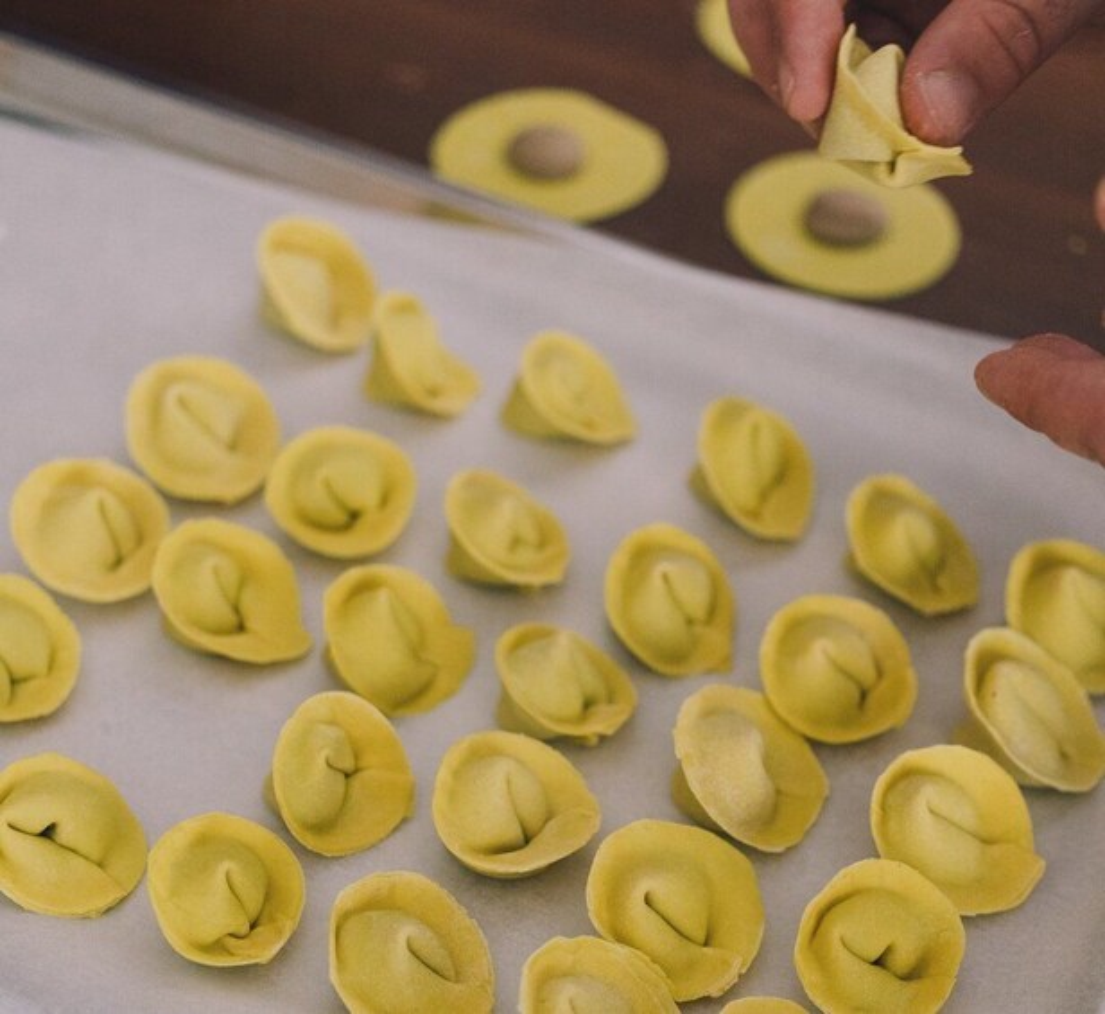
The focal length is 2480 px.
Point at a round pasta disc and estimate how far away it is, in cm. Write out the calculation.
Location: (831, 264)
Edges: (725, 205), (957, 255)
Span in the image = sqrt((957 - 725)**2 + (255 - 205)**2) = 237 px
Physical span ~ 5.9 cm
Depth = focal length * physical span / span in the image = 2480 * 5.9 / 237 = 61.7 cm
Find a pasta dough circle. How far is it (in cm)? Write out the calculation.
Location: (573, 112)
Edges: (433, 139), (666, 167)
Span in the image = sqrt((666 - 433)**2 + (167 - 139)**2) = 235 px
Physical span ~ 6.1 cm
Depth = focal length * physical span / span in the image = 2480 * 6.1 / 235 = 64.4 cm
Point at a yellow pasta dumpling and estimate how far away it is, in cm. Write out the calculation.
Location: (678, 903)
Edges: (605, 839), (750, 964)
Span in the image = sqrt((750 - 605)**2 + (964 - 839)**2) = 191 px
Physical span ~ 3.7 cm
Depth = focal length * physical span / span in the image = 2480 * 3.7 / 191 = 48.0 cm
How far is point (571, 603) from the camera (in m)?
0.539
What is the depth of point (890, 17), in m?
0.533
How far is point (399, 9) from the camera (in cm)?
66.5
